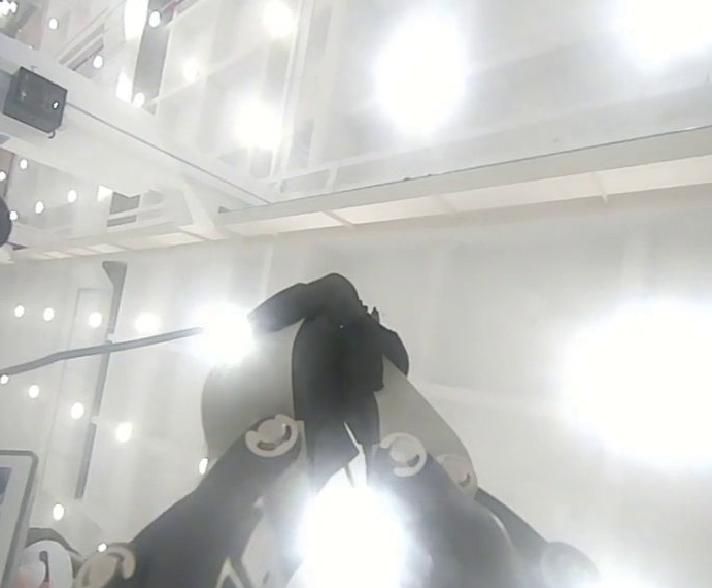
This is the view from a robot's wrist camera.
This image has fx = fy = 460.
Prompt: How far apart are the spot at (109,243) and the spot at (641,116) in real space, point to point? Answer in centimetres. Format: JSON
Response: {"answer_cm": 979}

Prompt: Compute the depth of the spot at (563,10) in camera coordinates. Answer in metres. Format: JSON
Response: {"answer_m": 6.03}

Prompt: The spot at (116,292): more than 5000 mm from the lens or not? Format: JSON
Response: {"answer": true}

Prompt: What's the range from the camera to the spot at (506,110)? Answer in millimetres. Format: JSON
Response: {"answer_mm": 6247}

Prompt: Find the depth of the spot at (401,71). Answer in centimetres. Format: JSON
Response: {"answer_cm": 743}

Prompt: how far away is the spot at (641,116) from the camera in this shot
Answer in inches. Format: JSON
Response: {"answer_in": 207}

